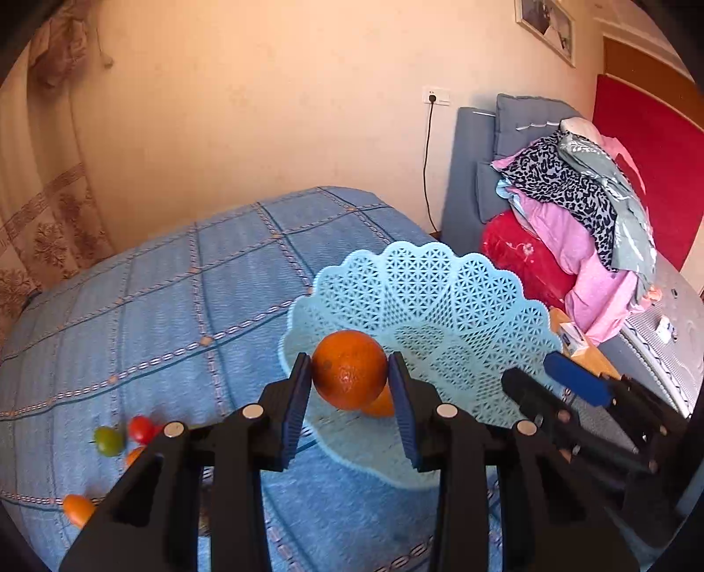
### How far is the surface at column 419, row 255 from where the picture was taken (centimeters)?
25.9 cm

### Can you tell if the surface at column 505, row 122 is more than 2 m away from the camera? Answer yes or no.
No

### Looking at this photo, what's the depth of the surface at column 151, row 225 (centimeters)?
83.2 cm

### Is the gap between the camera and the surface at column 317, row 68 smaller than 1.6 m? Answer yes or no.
Yes

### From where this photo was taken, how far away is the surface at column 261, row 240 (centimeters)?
36.5 cm

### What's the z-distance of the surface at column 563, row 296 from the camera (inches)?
36.0 in

